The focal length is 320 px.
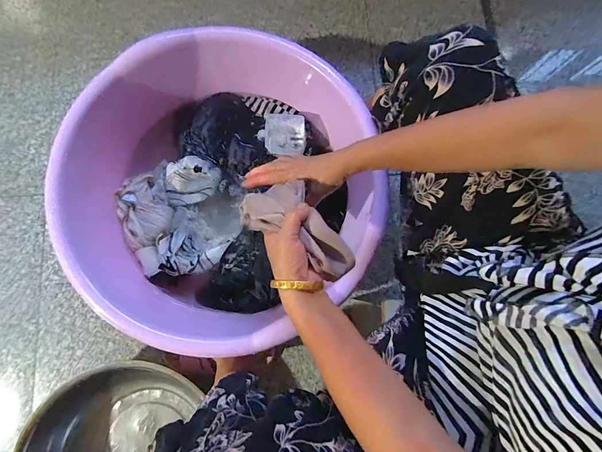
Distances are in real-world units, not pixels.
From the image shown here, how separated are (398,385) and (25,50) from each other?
1.106 m

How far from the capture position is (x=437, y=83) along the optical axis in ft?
1.312

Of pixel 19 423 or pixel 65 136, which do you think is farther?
pixel 19 423

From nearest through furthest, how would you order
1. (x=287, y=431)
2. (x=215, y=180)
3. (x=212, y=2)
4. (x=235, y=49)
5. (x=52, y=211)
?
(x=287, y=431), (x=52, y=211), (x=235, y=49), (x=215, y=180), (x=212, y=2)

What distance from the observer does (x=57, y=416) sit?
0.632 m

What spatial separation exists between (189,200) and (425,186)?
46.7 cm

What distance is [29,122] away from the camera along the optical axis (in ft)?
2.578

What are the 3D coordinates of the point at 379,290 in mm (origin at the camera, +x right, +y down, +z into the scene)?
(182, 150, 751)

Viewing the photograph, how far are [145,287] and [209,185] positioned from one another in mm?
237

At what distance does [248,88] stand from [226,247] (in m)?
0.350

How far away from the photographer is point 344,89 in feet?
1.999

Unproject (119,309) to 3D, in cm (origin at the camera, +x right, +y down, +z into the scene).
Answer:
(-28.8, 13.3, 51.6)

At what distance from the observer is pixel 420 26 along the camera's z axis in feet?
2.840

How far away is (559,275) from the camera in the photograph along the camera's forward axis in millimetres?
243

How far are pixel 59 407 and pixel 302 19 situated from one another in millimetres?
1062

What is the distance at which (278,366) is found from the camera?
697mm

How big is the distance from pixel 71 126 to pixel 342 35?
0.687m

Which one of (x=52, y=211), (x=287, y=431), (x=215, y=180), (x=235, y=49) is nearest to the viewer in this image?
(x=287, y=431)

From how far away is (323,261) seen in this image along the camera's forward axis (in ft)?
1.231

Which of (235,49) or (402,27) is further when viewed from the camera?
(402,27)

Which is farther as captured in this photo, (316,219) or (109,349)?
(109,349)

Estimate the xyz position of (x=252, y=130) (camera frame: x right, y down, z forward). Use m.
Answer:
(-0.105, -0.207, 0.701)

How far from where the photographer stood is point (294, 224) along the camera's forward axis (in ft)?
1.207
